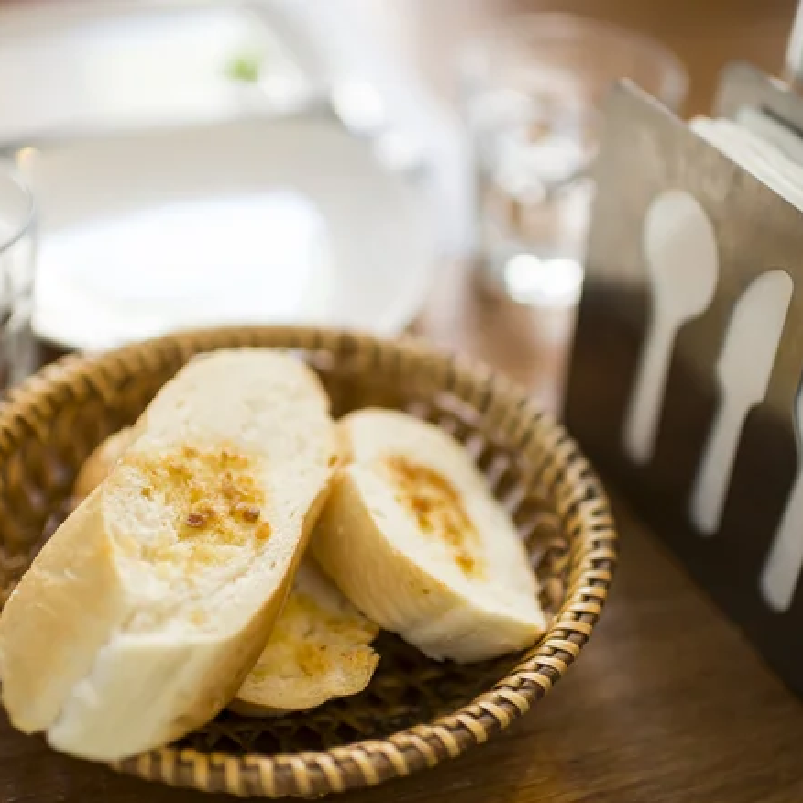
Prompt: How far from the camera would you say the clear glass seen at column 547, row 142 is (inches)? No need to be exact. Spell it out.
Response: twenty-eight inches

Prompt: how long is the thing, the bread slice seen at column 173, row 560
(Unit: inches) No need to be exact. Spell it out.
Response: five inches

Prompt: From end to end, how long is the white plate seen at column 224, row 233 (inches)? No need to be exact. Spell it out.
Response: six inches

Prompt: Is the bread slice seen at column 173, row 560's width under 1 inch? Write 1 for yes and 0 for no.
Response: 0

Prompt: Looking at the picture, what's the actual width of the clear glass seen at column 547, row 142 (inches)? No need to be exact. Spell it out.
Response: three inches

